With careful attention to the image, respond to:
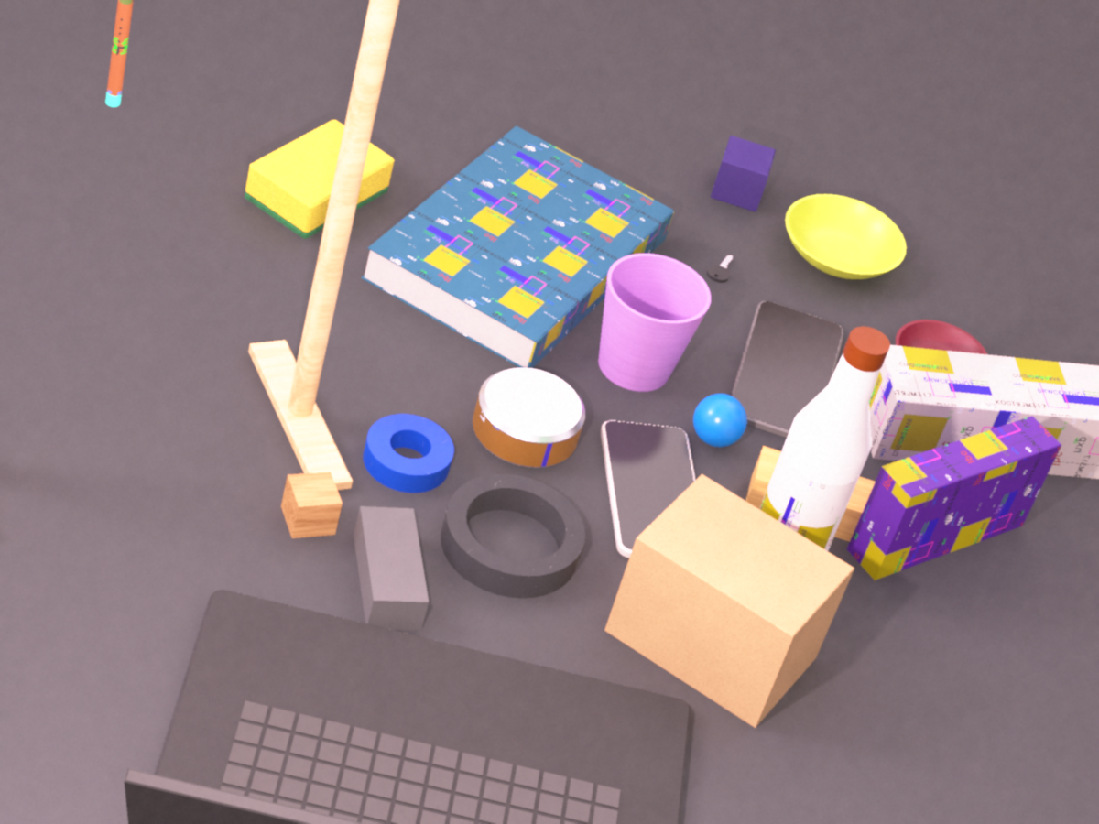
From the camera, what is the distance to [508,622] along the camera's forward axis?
1.822 meters

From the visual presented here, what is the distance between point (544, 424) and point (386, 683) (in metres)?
0.289

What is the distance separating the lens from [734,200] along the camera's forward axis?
225.8 cm

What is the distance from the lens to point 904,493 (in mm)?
1884

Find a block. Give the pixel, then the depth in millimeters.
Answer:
(390, 568), 1794 millimeters

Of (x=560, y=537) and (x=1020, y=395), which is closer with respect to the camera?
(x=560, y=537)

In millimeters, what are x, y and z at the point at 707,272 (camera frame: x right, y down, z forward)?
(138, -122, 2177)

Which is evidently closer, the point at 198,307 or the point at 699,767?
the point at 699,767

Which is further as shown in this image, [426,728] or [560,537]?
[560,537]

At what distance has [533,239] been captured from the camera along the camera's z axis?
210.7 cm

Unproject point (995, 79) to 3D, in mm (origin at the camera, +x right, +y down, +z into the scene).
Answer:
(449, -335, 2520)

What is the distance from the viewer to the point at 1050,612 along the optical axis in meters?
1.956

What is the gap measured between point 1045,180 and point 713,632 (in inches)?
32.21

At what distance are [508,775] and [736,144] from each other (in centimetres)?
76.8

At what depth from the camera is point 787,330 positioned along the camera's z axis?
2.132m

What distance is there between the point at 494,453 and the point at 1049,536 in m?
0.459

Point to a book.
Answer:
[516,246]

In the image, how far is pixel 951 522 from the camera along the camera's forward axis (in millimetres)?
1945

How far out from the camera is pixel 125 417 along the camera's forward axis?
189.2cm
